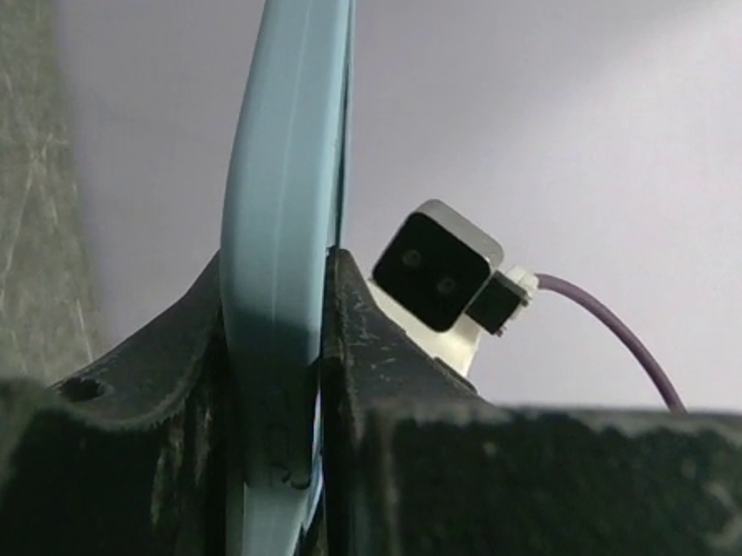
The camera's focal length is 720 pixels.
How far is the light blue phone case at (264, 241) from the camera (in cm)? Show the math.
Actual size ~ 1.3 cm
Opposite edges: (223, 238), (332, 247)
Size in pixels = sqrt((332 - 223)**2 + (247 - 238)**2) = 109 px
Distance from the camera = focal length * actual size / size in pixels = 720 * 1.3 / 109 = 8.6 cm
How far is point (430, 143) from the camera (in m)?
0.810
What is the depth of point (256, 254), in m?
0.085
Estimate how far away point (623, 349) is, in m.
0.769
